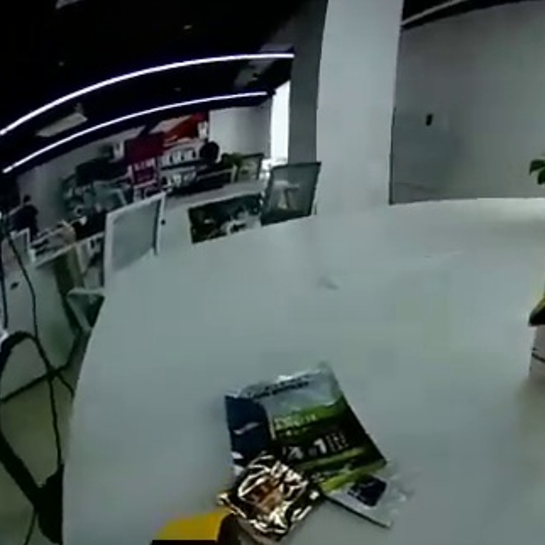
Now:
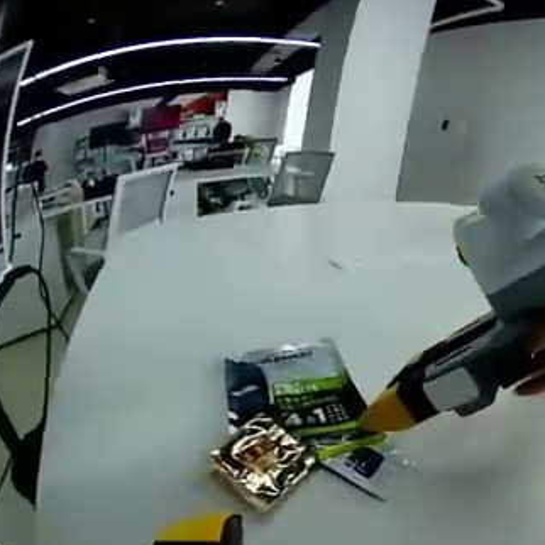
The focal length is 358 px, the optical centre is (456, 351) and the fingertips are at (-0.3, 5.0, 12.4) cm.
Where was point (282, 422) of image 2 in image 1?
[284, 458]
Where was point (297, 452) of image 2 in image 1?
[301, 487]
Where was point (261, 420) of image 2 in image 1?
[264, 458]
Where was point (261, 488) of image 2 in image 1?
[270, 526]
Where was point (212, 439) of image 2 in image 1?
[219, 482]
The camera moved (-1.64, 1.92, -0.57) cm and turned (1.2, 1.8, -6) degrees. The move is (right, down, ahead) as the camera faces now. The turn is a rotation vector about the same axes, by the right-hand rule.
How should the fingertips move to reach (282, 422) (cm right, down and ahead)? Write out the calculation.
In image 1: (284, 458)
Lens distortion: too large to triangulate
Estimated depth ~ 25.1 cm
Right of the camera ~ -13.6 cm
Down from the camera ~ 5.6 cm
Offset = (right, down, depth) - fingertips = (-13.6, 5.6, 25.1) - (-0.3, 5.0, 12.4) = (-13.3, 0.6, 12.7) cm
Between the fingers? no
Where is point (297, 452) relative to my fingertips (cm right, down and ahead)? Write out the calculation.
In image 1: (301, 487)
Lens distortion: too large to triangulate
Estimated depth ~ 22.8 cm
Right of the camera ~ -11.3 cm
Down from the camera ~ 7.2 cm
Offset = (right, down, depth) - fingertips = (-11.3, 7.2, 22.8) - (-0.3, 5.0, 12.4) = (-11.0, 2.2, 10.4) cm
Between the fingers? no
